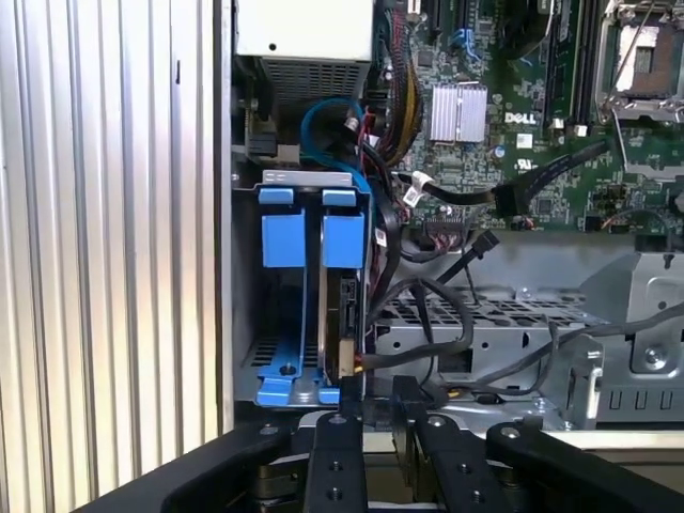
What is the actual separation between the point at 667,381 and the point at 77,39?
517mm

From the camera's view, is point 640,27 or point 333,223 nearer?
point 333,223

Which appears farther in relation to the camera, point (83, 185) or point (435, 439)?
point (83, 185)

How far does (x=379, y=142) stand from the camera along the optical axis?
285 mm

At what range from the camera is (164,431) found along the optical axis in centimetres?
38.3

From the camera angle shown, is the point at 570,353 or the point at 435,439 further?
the point at 570,353

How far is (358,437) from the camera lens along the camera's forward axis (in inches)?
4.19

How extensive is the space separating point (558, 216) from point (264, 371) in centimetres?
27.4

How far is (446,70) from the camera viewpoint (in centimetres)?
33.5

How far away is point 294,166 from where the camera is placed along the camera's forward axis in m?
0.265

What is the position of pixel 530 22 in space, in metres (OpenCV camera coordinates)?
(0.122, -0.155, 0.272)

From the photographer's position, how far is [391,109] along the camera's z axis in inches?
10.81

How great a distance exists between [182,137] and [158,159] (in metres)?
0.027

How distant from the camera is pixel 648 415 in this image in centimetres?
29.7

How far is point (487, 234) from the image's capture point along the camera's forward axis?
1.075 ft

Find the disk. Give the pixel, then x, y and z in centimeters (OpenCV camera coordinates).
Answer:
(344,305), at (0.1, 2.3, 22.3)

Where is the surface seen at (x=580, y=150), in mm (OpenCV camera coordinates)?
(197, -92, 346)

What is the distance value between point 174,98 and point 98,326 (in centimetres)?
20.6
